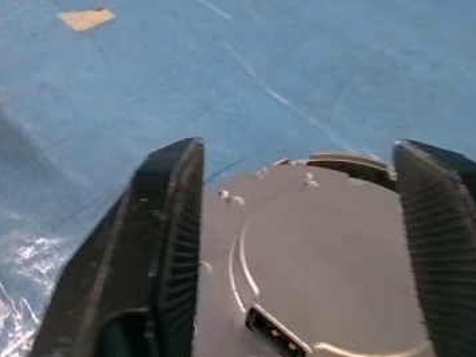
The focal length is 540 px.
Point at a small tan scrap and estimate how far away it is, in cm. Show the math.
Pixel: (86, 20)
Edges: (65, 22), (115, 17)
Span in the image = sqrt((115 - 65)^2 + (22 - 17)^2) = 50 px
Actual span: about 3.1 cm
Depth = focal length * actual span / span in the image = 540 * 3.1 / 50 = 33.5 cm
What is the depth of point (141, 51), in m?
0.311
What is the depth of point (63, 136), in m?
0.266
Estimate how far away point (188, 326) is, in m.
0.077
